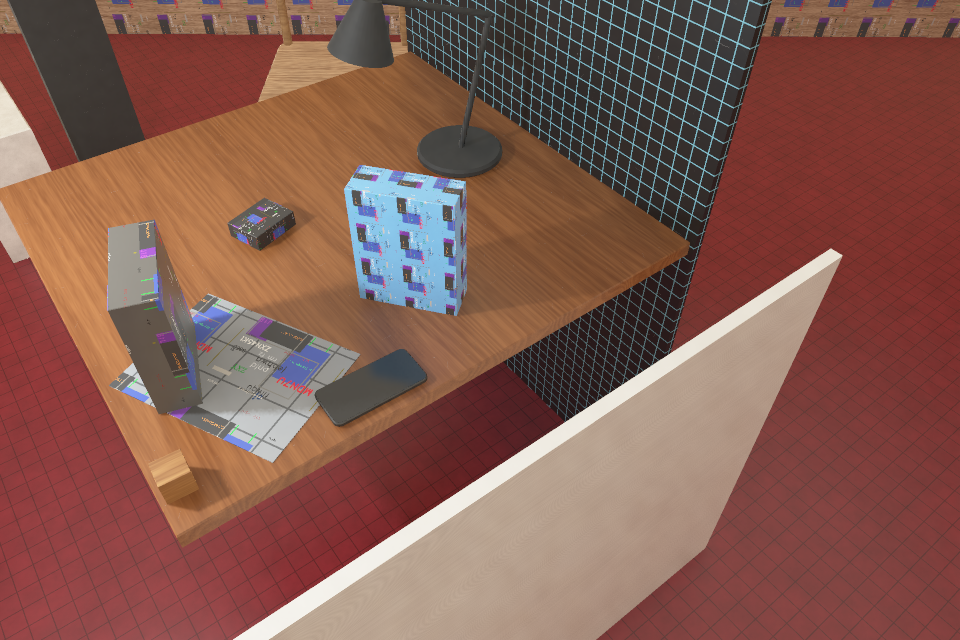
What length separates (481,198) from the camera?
1379mm

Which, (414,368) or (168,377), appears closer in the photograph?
(168,377)

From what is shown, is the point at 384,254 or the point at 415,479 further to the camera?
the point at 415,479

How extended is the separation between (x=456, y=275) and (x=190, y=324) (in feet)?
1.305

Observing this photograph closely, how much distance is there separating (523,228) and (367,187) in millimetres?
361

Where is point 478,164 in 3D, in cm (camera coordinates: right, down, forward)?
(-0.3, -29.4, 142.3)

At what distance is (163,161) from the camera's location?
1.452m

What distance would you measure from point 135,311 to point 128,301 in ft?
0.046

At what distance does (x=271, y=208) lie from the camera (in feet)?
4.280

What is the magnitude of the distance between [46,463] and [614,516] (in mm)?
1470

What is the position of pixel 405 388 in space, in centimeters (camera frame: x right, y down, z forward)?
(-10.5, 9.6, 105.6)

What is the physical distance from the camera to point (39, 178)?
1411 millimetres

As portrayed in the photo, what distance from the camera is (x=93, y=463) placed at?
6.119 ft

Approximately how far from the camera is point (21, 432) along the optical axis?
1.928 m

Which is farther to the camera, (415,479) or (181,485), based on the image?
(415,479)

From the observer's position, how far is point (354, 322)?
115.8 centimetres

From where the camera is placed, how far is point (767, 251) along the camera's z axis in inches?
96.33
